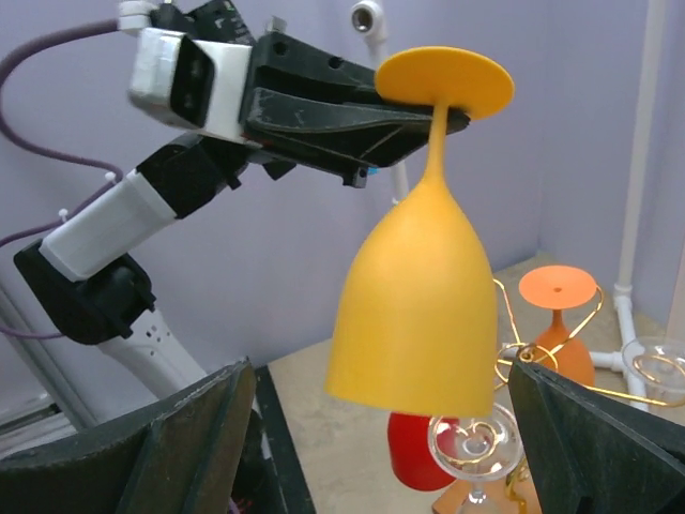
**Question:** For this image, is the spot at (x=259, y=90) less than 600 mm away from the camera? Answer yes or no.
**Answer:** Yes

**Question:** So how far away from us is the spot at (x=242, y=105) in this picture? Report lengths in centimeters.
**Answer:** 28.4 cm

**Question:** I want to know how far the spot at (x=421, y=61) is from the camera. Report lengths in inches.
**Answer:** 9.0 in

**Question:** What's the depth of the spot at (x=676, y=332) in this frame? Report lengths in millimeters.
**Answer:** 470 mm

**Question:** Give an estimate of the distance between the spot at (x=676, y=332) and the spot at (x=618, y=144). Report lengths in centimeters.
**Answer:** 44.3 cm

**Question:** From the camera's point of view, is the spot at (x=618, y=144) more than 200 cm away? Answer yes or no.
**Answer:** No

